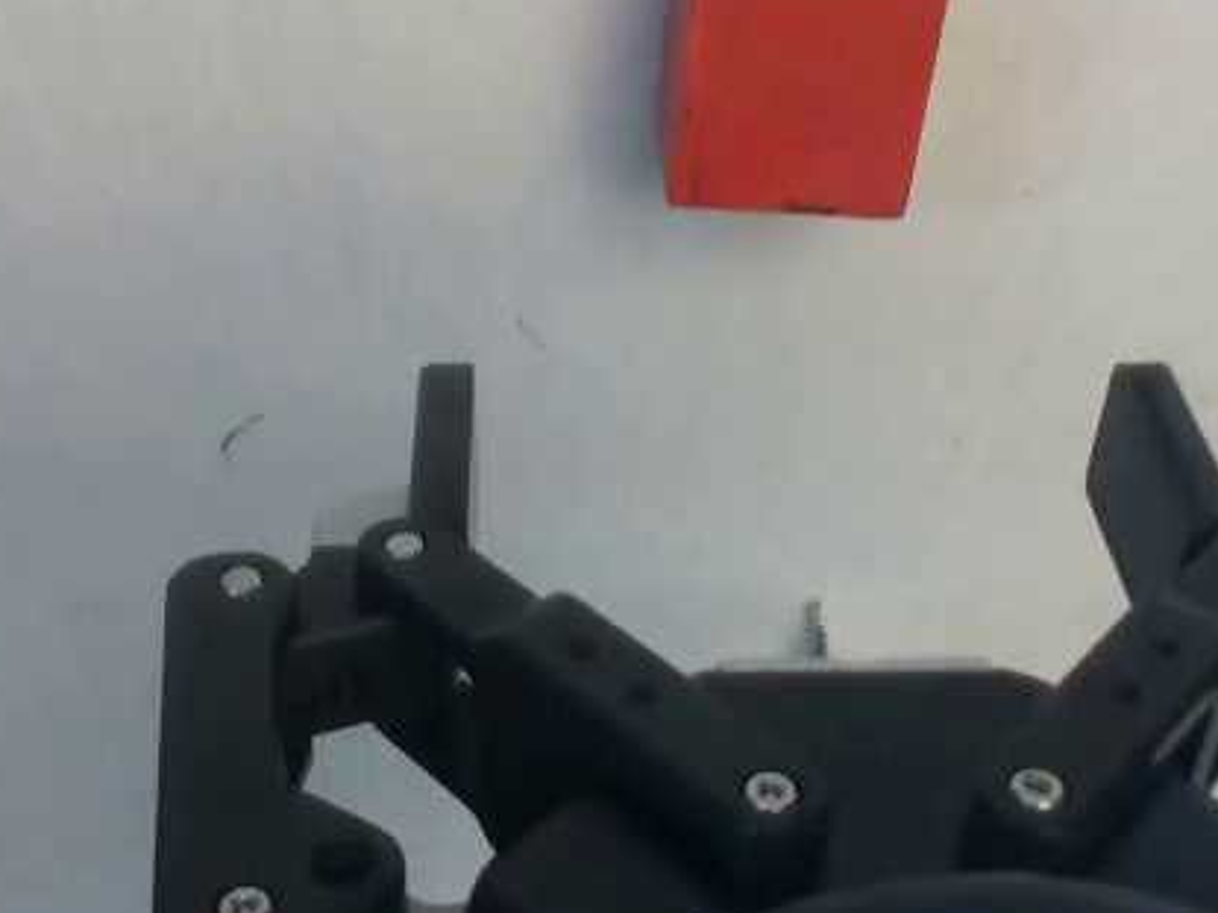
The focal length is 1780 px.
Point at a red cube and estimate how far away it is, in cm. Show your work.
Pixel: (808, 22)
Endpoints: (668, 55), (931, 71)
Apparent size = √((931 − 668)² + (71 − 55)²) = 263 px
True size ≈ 5.1 cm
Distance = focal length × true size / apparent size = 1780 × 5.1 / 263 = 34.5 cm
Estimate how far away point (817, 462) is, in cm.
45.1
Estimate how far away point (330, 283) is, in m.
0.423
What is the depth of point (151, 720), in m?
0.497
